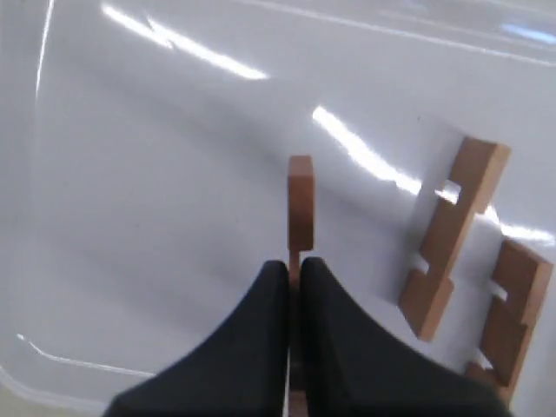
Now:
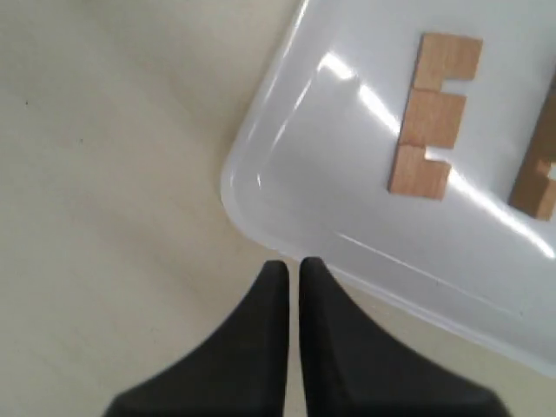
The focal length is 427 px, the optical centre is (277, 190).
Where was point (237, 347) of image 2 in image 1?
on the gripper
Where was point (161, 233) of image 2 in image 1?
out of view
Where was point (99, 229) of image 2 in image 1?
out of view
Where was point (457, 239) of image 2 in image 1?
hidden
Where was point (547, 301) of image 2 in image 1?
hidden
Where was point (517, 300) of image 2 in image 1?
hidden
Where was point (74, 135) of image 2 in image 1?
out of view
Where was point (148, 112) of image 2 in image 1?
out of view
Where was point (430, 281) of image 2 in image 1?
hidden
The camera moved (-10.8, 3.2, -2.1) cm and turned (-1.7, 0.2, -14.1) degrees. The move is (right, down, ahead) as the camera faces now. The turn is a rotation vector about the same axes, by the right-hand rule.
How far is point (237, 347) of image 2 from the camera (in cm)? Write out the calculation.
Match in image 1: it moves with the camera, so can't triangulate
Depth by eye ~ 7.3 cm
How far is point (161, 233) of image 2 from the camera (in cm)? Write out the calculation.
Match in image 1: out of view, so can't triangulate
Depth by eye ~ 22.1 cm
